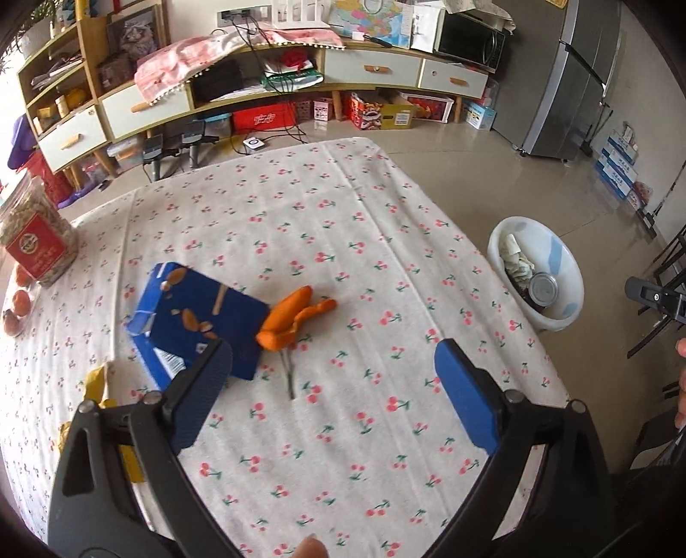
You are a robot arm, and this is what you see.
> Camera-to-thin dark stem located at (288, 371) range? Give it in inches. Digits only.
7.7
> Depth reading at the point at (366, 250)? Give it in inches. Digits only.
10.5
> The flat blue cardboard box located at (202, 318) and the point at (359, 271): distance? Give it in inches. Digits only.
5.8
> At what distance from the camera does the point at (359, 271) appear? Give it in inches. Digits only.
10.0
